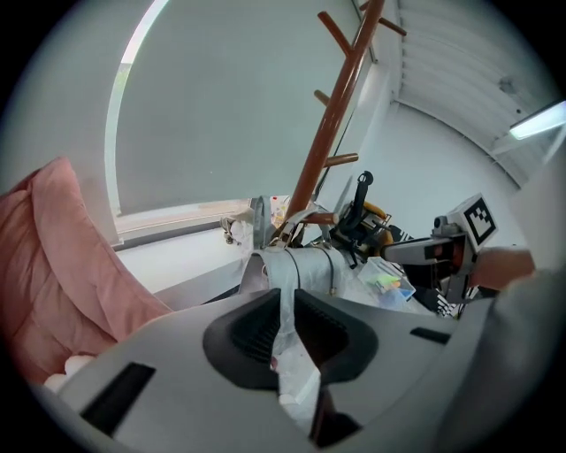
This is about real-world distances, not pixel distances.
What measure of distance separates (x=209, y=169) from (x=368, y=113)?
5.654 feet

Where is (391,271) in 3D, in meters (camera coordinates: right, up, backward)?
(1.301, -0.550, -1.319)

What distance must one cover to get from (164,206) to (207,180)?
0.698 feet

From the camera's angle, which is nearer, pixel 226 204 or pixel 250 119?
pixel 250 119

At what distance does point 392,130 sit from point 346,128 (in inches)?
48.30

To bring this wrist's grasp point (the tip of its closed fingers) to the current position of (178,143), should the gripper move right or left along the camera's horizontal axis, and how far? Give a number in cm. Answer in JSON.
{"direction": "left", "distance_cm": 37.8}

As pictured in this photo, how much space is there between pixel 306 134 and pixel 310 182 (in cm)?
84.7

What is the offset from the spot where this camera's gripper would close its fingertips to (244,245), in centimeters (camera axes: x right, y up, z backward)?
(-22.9, -5.6, -61.2)

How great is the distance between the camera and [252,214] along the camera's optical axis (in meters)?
0.759

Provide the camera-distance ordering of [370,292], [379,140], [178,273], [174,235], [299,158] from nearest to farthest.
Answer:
[178,273], [174,235], [299,158], [370,292], [379,140]

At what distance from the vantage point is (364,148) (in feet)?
4.543

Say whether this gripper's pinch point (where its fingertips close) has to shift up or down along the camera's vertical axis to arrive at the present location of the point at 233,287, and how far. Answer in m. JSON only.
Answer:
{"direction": "down", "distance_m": 0.346}

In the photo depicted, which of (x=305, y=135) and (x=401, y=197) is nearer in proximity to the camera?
(x=305, y=135)

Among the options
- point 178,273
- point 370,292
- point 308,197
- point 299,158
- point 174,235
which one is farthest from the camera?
point 370,292

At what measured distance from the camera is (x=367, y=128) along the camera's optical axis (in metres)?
1.144

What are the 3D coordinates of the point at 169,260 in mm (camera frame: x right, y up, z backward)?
(-534, -161, -498)

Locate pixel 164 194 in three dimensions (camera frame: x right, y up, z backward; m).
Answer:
(-0.458, 0.122, -0.401)

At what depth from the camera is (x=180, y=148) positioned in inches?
14.34

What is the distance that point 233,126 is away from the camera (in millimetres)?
469

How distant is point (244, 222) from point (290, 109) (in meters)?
0.691

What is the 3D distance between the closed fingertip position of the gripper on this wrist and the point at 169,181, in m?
0.567

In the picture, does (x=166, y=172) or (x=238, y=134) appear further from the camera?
(x=238, y=134)

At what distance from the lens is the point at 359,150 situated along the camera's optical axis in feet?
4.179

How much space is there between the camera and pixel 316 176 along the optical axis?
0.219 meters

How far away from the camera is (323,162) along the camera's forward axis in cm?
20.8

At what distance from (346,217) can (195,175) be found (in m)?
1.674

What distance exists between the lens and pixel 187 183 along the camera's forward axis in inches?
18.00
